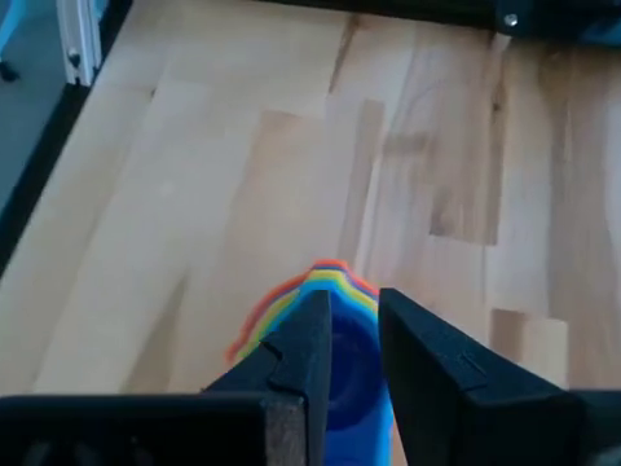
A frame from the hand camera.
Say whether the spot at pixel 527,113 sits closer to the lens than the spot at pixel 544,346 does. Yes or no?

no

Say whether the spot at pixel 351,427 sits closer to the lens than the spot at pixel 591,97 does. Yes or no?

yes

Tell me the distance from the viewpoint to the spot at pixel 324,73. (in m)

around 0.324 m

